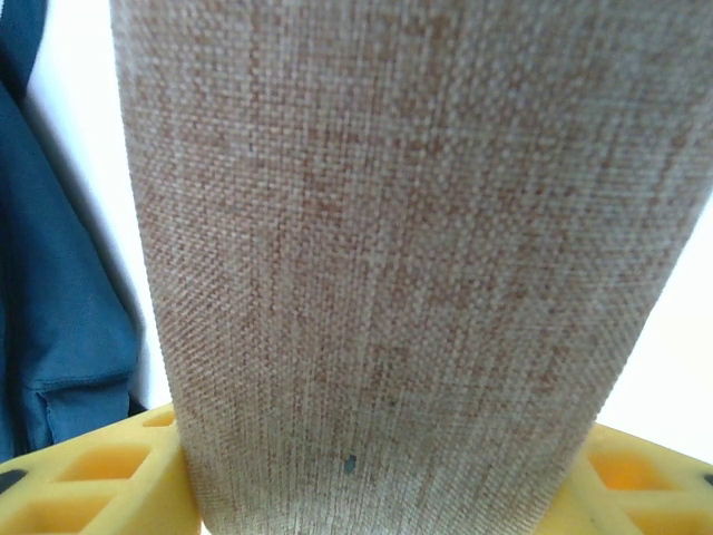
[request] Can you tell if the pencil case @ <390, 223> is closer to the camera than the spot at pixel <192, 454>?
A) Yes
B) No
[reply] A) Yes
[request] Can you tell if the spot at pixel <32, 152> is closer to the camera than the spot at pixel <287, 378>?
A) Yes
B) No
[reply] B) No
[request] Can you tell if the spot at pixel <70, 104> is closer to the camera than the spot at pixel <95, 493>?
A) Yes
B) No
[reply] B) No
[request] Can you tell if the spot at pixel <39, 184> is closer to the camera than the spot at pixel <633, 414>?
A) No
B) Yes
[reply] A) No
